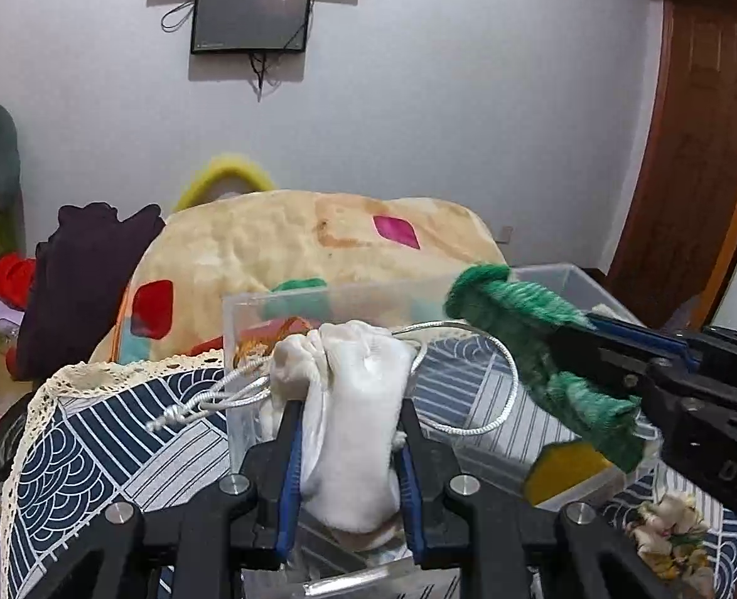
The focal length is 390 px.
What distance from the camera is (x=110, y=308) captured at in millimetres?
495

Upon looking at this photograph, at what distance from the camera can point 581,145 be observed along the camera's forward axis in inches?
65.65

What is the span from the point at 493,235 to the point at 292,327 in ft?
5.782

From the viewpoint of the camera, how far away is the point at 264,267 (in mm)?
576

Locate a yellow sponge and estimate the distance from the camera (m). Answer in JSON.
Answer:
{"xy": [565, 471], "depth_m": 0.164}

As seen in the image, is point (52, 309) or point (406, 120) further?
point (406, 120)

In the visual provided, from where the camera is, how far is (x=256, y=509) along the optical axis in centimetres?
7.1

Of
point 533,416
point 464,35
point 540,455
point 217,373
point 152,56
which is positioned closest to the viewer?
point 540,455

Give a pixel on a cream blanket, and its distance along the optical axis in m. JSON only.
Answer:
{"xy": [301, 248], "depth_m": 0.610}

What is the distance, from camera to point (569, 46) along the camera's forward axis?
4.451 feet

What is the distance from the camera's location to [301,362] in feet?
0.366

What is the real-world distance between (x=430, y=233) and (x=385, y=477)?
70.8cm

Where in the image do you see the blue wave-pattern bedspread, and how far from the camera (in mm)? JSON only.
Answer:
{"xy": [113, 456], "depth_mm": 183}

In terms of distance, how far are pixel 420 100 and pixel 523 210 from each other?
782 millimetres

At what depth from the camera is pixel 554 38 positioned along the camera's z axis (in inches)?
52.07

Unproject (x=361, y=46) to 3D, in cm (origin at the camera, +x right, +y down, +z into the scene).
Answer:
(-1.6, -93.1, 119.8)

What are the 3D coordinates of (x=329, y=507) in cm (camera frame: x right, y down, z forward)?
(-1.0, 5.4, 8.9)

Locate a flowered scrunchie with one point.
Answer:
(672, 531)

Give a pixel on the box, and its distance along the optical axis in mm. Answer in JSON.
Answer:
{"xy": [251, 311], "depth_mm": 206}

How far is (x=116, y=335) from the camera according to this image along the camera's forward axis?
460 millimetres

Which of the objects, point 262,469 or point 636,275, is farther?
point 636,275

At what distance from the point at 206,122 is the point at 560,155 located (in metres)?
1.606

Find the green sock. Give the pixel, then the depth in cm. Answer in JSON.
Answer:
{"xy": [540, 336], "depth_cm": 14.2}
